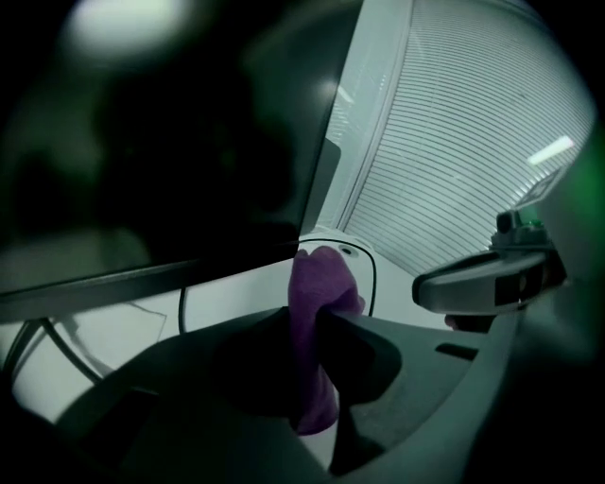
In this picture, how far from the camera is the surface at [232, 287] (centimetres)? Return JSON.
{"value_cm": 18.3}
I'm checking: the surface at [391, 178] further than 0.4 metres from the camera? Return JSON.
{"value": true}
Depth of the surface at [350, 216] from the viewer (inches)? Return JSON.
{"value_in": 24.3}
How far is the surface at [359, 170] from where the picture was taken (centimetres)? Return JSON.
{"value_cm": 51.2}
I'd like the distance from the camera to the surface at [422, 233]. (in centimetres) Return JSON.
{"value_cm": 44.1}
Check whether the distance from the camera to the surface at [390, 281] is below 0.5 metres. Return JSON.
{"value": true}
